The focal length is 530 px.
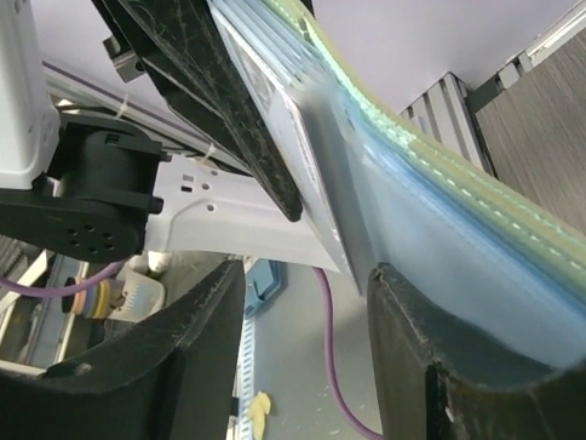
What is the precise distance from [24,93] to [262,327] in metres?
0.606

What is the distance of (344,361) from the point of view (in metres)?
0.657

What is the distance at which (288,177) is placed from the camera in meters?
0.164

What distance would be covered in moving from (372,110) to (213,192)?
299 millimetres

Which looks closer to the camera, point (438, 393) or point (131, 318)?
point (438, 393)

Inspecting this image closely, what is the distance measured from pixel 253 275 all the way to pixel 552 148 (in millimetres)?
529

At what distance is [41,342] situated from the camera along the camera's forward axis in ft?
11.542

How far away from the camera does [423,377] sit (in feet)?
0.239

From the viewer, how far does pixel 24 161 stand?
13.10 inches

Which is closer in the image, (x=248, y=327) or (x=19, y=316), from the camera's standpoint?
(x=248, y=327)

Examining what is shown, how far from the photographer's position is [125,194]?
360 mm

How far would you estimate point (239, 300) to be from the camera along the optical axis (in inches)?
5.25

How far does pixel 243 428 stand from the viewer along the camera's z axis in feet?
2.569

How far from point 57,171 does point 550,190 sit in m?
0.433

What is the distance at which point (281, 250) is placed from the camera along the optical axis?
16.22 inches

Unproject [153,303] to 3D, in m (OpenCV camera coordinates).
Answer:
(-0.950, 0.568, 3.628)

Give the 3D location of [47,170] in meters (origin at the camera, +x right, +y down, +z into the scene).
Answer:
(-0.171, -0.035, 0.370)

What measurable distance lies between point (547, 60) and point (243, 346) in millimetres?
614

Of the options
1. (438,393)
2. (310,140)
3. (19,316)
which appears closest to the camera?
(438,393)

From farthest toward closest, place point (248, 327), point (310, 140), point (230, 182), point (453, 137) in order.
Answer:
1. point (248, 327)
2. point (453, 137)
3. point (230, 182)
4. point (310, 140)

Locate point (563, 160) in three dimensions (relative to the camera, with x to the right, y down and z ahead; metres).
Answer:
(0.262, -0.058, 0.494)

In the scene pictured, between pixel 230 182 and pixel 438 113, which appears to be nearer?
pixel 230 182

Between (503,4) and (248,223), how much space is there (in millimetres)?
445
